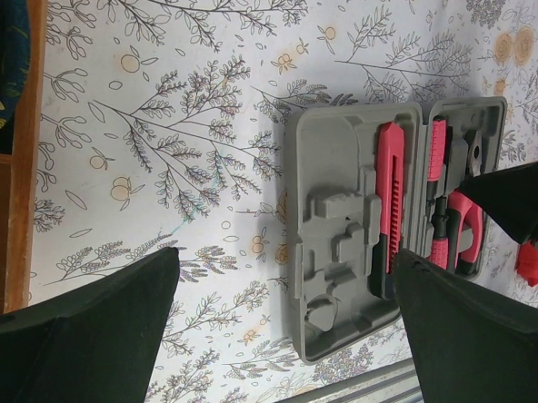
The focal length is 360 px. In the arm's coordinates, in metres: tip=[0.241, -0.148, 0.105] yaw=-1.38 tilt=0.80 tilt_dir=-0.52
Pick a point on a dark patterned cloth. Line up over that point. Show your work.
Dark patterned cloth: at (14, 44)
Spot straight below the gripper: (202, 202)
Error right in the picture ≈ -0.079 m
Error up in the picture ≈ 0.079 m
Picture right, in the arm's axes = (cos(yaw), sin(yaw)) = (cos(-1.38), sin(-1.38)) = (0.190, -0.982)
Picture up, in the arm's axes = (-sin(yaw), cos(yaw)) = (0.982, 0.190)
Move = error right × picture right + error up × picture up = -0.079 × (0.190, -0.982) + 0.079 × (0.982, 0.190) = (0.063, 0.093) m
New position = tip + move = (0.241, -0.148) + (0.063, 0.093) = (0.304, -0.055) m
Distance to move = √(0.063² + 0.093²) = 0.112 m
Already lined up (within 0.02 m)? 0.112 ≥ 0.02, so no
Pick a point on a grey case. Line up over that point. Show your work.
Grey case: at (333, 205)
Spot straight below the gripper: (202, 202)
Error right in the picture ≈ 0.090 m
Error up in the picture ≈ -0.011 m
Picture right, in the arm's axes = (cos(yaw), sin(yaw)) = (cos(-1.38), sin(-1.38)) = (0.190, -0.982)
Picture up, in the arm's axes = (-sin(yaw), cos(yaw)) = (0.982, 0.190)
Move = error right × picture right + error up × picture up = 0.090 × (0.190, -0.982) + (-0.011) × (0.982, 0.190) = (0.006, -0.090) m
New position = tip + move = (0.241, -0.148) + (0.006, -0.090) = (0.247, -0.238) m
Distance to move = √(0.006² + (-0.090)²) = 0.090 m
Already lined up (within 0.02 m)? 0.090 ≥ 0.02, so no
